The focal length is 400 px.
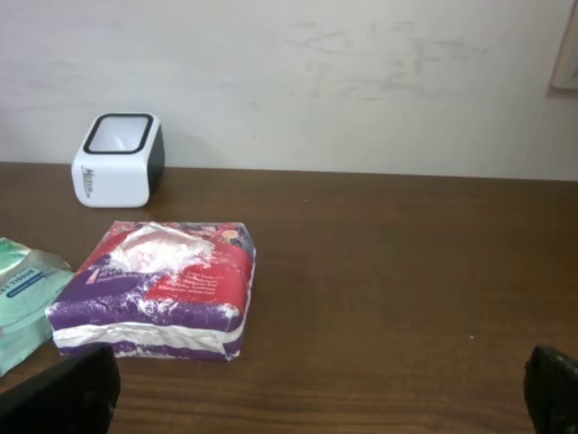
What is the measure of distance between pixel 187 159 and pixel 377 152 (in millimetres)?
296

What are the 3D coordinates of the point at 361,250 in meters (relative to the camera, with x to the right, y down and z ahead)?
(0.079, 0.037, 0.438)

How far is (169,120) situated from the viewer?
2.009 feet

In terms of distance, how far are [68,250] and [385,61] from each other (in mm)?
456

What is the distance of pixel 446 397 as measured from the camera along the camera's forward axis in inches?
10.87

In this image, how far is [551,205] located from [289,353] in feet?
1.452

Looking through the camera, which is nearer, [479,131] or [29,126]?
[479,131]

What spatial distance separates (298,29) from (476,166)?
13.25 inches

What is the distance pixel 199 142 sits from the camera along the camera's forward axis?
24.67 inches

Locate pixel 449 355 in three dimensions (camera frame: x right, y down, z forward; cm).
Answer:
(12.7, 10.9, 31.0)

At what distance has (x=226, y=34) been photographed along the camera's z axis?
1.799 feet

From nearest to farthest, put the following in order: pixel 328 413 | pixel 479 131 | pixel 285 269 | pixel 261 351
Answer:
pixel 328 413, pixel 261 351, pixel 285 269, pixel 479 131

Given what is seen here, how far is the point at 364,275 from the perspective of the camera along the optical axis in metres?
0.399

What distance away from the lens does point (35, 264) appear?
1.199 ft

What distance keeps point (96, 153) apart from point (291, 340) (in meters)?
0.349

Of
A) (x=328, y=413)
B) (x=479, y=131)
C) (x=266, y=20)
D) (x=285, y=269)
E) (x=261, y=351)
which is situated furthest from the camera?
(x=479, y=131)

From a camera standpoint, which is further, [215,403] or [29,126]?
[29,126]

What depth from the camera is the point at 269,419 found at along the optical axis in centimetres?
26.6

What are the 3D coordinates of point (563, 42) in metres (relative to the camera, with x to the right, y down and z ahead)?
(0.373, -0.236, 0.518)

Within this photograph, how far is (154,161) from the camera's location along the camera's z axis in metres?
0.548

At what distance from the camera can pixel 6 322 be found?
297 millimetres

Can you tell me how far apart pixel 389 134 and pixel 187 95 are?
30.3 centimetres

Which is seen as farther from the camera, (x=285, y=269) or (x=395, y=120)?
(x=395, y=120)
